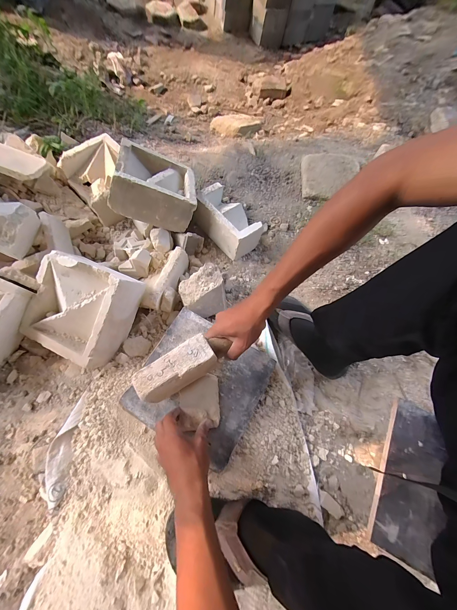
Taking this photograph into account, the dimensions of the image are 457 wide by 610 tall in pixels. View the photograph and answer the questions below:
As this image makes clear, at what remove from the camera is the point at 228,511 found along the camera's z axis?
1.276 feet

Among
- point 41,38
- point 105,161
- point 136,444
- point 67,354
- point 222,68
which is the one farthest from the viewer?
point 222,68

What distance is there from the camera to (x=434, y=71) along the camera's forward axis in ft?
4.354

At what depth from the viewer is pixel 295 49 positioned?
6.112ft

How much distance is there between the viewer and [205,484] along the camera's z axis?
0.342 m

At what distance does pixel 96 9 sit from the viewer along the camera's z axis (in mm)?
1475

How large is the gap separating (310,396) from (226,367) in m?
0.221

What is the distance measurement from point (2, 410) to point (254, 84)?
1.879m

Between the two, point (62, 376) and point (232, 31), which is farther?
point (232, 31)

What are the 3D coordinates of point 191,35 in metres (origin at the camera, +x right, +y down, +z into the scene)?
(-0.252, -1.854, 1.643)

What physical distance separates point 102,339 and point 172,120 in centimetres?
128.9

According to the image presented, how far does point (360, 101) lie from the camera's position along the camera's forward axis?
1.241 metres

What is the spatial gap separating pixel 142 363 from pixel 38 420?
0.758ft

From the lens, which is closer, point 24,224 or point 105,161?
point 24,224

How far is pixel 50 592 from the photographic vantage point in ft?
1.296

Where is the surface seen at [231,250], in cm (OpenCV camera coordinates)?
(0.9, -15.8, 69.3)

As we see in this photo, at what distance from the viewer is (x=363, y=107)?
1.205 meters

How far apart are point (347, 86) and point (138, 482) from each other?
1.965 metres

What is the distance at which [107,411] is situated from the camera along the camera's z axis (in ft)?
1.592

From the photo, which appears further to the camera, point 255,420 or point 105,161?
point 105,161

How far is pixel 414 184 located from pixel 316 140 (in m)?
0.967

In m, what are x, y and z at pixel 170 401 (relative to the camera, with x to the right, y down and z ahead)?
(-0.118, 0.196, 0.485)

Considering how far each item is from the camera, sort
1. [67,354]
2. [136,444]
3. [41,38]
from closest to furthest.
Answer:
[136,444] < [67,354] < [41,38]
